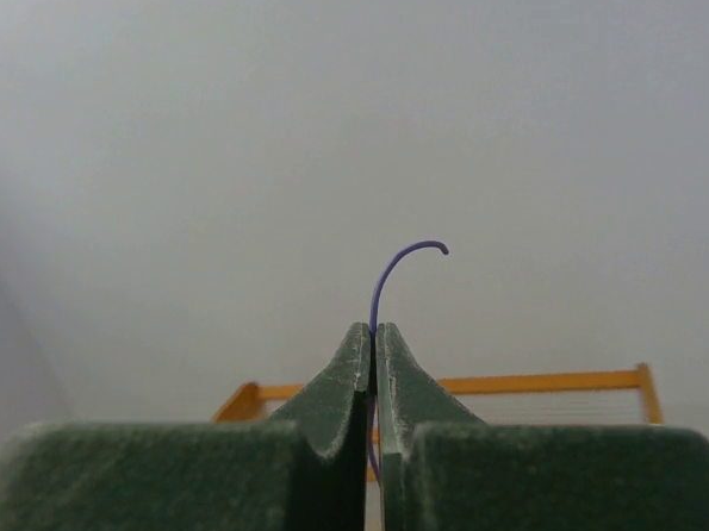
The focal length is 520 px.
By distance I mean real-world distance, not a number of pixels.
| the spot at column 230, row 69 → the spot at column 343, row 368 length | 22 in |
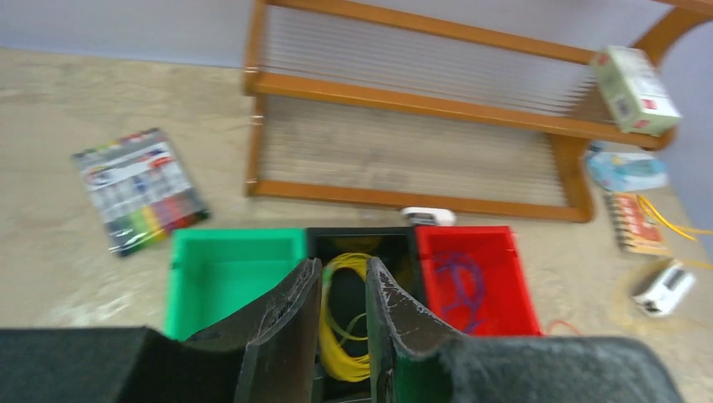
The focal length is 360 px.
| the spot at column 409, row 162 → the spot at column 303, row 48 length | 8 in |
